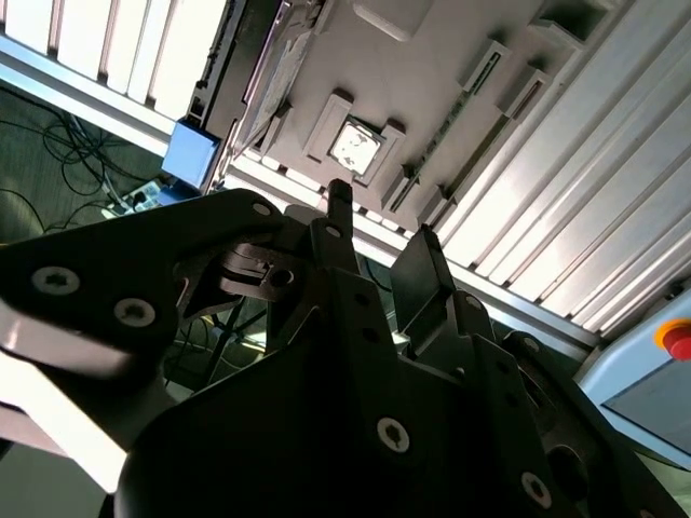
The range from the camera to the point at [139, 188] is 1312 millimetres.
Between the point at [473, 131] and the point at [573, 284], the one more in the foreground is the point at [473, 131].
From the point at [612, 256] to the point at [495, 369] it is 370 millimetres.
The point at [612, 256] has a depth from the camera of 392 millimetres.
